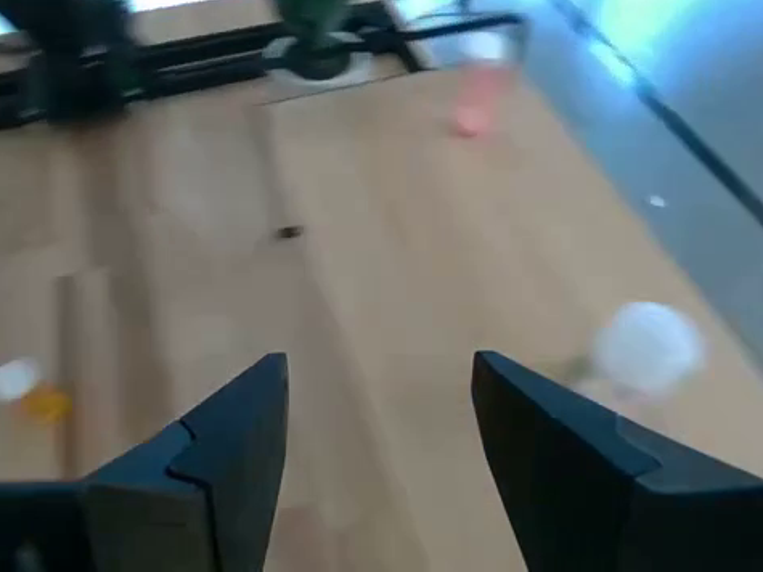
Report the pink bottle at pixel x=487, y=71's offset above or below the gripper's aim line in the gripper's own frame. Up 6.7 centimeters.
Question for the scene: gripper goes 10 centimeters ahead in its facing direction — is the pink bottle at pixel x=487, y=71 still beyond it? Yes.
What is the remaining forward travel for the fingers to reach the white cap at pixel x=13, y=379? 20.4 centimeters.
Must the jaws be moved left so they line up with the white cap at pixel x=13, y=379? Yes.
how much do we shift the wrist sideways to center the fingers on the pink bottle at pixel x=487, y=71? Right 8.0 centimeters.
